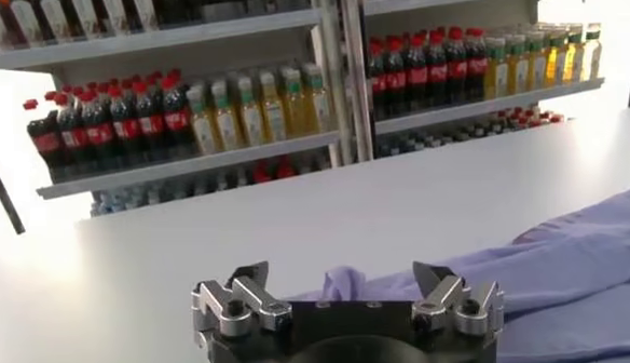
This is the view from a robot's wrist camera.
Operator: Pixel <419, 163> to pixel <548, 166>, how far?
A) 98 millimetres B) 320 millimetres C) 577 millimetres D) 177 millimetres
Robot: D
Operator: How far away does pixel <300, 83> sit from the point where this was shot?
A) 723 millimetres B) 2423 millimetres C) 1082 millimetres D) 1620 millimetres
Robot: C
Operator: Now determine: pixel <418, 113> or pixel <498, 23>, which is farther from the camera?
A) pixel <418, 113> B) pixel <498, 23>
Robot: B
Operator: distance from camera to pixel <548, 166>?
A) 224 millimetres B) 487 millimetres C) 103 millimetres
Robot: B
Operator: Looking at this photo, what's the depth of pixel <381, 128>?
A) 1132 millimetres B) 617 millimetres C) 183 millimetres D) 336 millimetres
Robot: A
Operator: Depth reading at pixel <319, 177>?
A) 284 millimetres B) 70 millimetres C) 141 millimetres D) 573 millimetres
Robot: D
